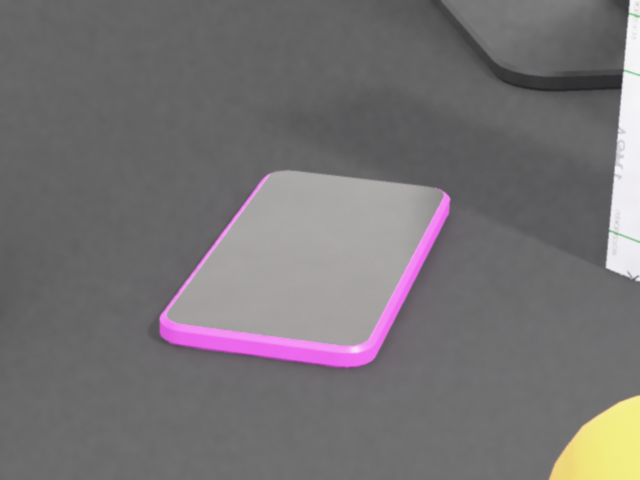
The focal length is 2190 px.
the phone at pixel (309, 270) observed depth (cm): 80.8
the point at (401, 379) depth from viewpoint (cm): 74.6
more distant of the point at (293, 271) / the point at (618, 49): point at (618, 49)
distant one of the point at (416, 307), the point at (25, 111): point at (25, 111)
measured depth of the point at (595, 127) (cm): 98.6
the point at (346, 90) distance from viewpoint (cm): 102.2
